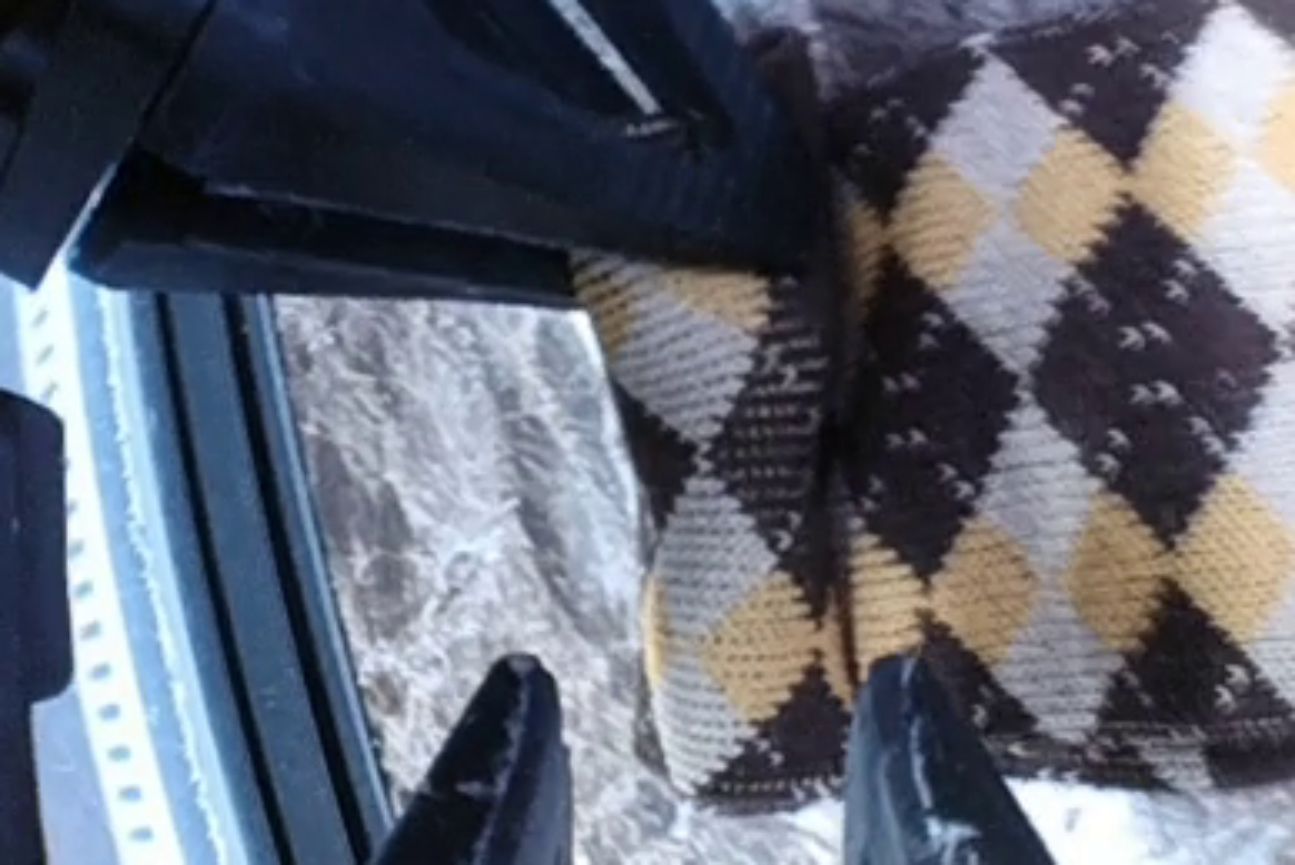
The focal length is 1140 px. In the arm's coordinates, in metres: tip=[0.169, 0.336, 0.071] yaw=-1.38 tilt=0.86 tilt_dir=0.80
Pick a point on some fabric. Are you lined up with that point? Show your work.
Fabric: at (1206, 392)
Going straight down, the gripper lands at: (960, 611)
Error right in the picture ~ 0.026 m
Error up in the picture ~ 0.024 m
Picture right, in the arm's axes = (cos(yaw), sin(yaw)) = (cos(-1.38), sin(-1.38)) = (0.190, -0.982)
Picture up, in the arm's axes = (-sin(yaw), cos(yaw)) = (0.982, 0.190)
Move = error right * picture right + error up * picture up = 0.026 * (0.190, -0.982) + 0.024 * (0.982, 0.190) = (0.029, -0.021) m
Goal = tip + move = (0.169, 0.336) + (0.029, -0.021) = (0.198, 0.315) m
Length of the move = sqrt(0.029**2 + (-0.021)**2) = 0.036 m
Lined up (within 0.02 m)? 0.036 >= 0.02, so no
